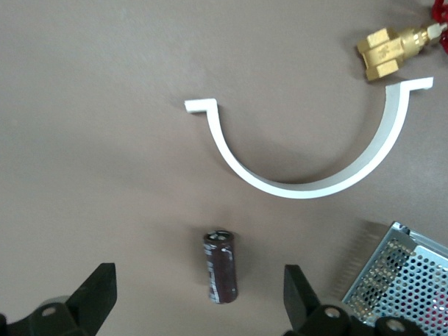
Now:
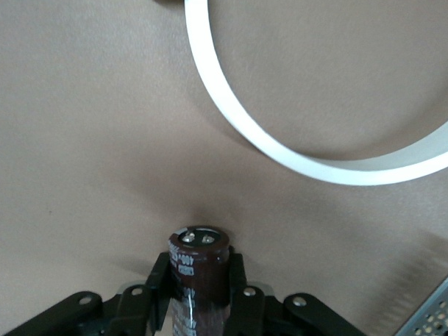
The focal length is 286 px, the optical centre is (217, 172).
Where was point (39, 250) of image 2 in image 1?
[141, 250]
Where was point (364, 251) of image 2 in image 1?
[325, 234]
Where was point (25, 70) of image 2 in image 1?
[129, 156]
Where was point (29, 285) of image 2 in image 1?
[137, 270]
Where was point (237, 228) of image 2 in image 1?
[249, 227]
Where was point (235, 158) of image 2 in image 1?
[243, 189]
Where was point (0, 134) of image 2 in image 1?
[118, 190]
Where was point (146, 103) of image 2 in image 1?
[193, 165]
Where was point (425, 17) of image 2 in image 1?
[336, 104]
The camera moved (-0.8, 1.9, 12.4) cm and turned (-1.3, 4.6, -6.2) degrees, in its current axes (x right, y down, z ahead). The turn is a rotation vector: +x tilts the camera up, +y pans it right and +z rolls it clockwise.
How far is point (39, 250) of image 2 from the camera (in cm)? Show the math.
In image 1: (141, 250)
Lens distortion: small
With the camera's turn undone = (141, 250) rotated by (1.3, -4.6, 6.2) degrees = (108, 235)
Disparity in x = 108 - 39 = 69 px
Pixels from centre = 108 - 217 = -109 px
Depth = (focal length * move right - pixels from centre * move ahead) / disparity = (286 * (-0.8) - (-109) * 12.4) / 69 = (-228.8 - (-1351.6)) / 69 = 1122.8 / 69 = 16.3 cm
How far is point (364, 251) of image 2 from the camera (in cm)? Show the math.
In image 1: (325, 234)
Lens distortion: small
With the camera's turn undone = (325, 234) rotated by (1.3, -4.6, 6.2) degrees = (292, 235)
Disparity in x = 292 - 364 = -72 px
Pixels from centre = 292 - 217 = 75 px
Depth = (focal length * move right - pixels from centre * move ahead) / disparity = (286 * (-0.8) - 75 * 12.4) / (-72) = (-228.8 - 930) / (-72) = -1158.8 / (-72) = 16.1 cm
